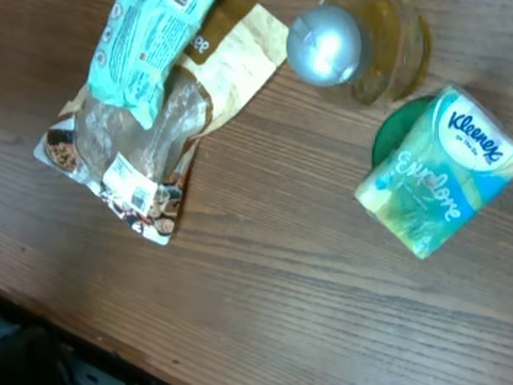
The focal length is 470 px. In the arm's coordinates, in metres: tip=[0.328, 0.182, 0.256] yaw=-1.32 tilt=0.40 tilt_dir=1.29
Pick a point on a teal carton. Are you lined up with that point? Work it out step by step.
Teal carton: at (458, 160)
Going straight down, the gripper lands at: (412, 186)
Offset right in the image ≈ 0.021 m
Offset up in the image ≈ 0.015 m
Image right, in the arm's axes = (cos(yaw), sin(yaw)) = (cos(-1.32), sin(-1.32)) = (0.248, -0.969)
Image up, in the arm's axes = (-sin(yaw), cos(yaw)) = (0.969, 0.248)
Move = offset right × image right + offset up × image up = 0.021 × (0.248, -0.969) + 0.015 × (0.969, 0.248) = (0.020, -0.017) m
Goal = tip + move = (0.328, 0.182) + (0.020, -0.017) = (0.348, 0.165) m
Distance to move = √(0.020² + (-0.017)²) = 0.026 m
Lined up (within 0.02 m)? 0.026 ≥ 0.02, so no
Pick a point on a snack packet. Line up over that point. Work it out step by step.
Snack packet: at (128, 160)
Going straight down, the gripper lands at: (412, 186)
Offset right in the image ≈ -0.244 m
Offset up in the image ≈ -0.017 m (as if seen from straight overhead; perspective puts the point's pixel above the landing spot)
Image right, in the arm's axes = (cos(yaw), sin(yaw)) = (cos(-1.32), sin(-1.32)) = (0.248, -0.969)
Image up, in the arm's axes = (-sin(yaw), cos(yaw)) = (0.969, 0.248)
Move = offset right × image right + offset up × image up = -0.244 × (0.248, -0.969) + (-0.017) × (0.969, 0.248) = (-0.077, 0.232) m
Goal = tip + move = (0.328, 0.182) + (-0.077, 0.232) = (0.251, 0.414) m
Distance to move = √((-0.077)² + 0.232²) = 0.244 m
Already lined up (within 0.02 m)? 0.244 ≥ 0.02, so no
